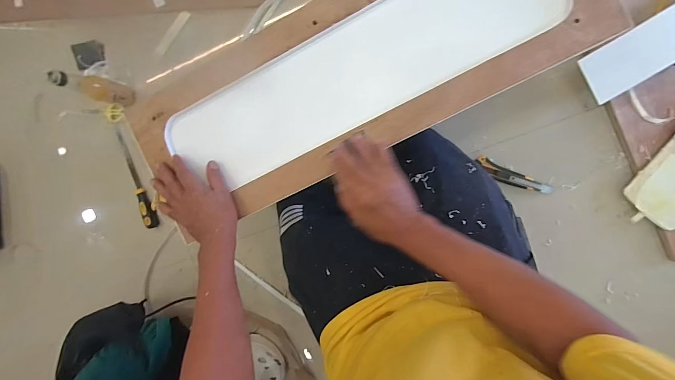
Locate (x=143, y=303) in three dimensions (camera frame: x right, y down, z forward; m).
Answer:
(-0.444, 0.260, 0.722)

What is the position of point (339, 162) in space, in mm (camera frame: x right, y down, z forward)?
(3, -40, 468)

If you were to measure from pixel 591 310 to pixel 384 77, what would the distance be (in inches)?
15.90

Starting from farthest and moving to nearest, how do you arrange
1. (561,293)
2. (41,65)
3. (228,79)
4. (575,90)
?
(41,65) → (575,90) → (228,79) → (561,293)

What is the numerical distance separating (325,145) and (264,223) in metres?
0.371

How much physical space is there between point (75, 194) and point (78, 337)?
0.482 m

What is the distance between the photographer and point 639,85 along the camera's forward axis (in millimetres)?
642

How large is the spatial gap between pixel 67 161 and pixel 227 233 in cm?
80.0

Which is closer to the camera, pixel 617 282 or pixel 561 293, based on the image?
pixel 561 293

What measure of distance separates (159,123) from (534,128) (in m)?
0.734

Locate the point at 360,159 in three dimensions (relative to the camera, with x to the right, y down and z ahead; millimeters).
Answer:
(33, -44, 453)

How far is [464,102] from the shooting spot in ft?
1.497

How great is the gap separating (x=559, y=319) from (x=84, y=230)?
1.269 metres

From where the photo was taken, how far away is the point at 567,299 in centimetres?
32.7

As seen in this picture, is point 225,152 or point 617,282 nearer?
point 225,152

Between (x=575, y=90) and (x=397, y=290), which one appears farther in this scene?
(x=575, y=90)

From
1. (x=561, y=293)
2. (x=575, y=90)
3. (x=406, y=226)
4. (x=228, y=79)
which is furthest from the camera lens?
(x=575, y=90)

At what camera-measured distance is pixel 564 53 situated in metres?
0.426

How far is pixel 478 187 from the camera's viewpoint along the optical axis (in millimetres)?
528

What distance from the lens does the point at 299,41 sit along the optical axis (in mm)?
476

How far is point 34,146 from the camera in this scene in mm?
860

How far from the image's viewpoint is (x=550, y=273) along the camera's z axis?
71.3 cm

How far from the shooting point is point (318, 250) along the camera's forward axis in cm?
54.6
